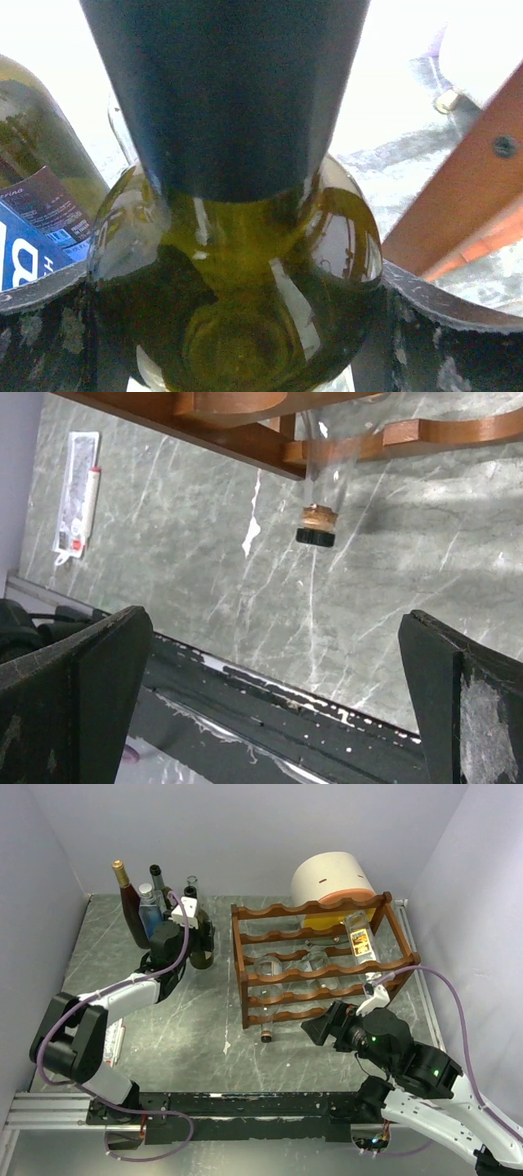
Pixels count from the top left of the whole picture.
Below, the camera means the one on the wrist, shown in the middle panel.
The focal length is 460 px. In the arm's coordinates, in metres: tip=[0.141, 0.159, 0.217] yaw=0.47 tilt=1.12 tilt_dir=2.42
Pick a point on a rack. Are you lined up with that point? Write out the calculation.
Rack: at (242, 405)
Where the gripper would land if lowered straight down: (471, 621)
Error right in the image: about -0.084 m
Error up in the image: about 0.126 m
Image right, in the arm's axes = (cos(yaw), sin(yaw)) = (cos(0.47), sin(0.47)) = (0.892, 0.453)
Image up, in the arm's axes = (-sin(yaw), cos(yaw)) = (-0.453, 0.892)
Move = error right * image right + error up * image up = -0.084 * (0.892, 0.453) + 0.126 * (-0.453, 0.892) = (-0.132, 0.074) m
Target = tip + move = (0.141, 0.159) + (-0.132, 0.074) = (0.009, 0.233) m
Length of the move = sqrt((-0.132)^2 + 0.074^2) = 0.151 m
Lined up (within 0.02 m)? 0.151 >= 0.02, so no
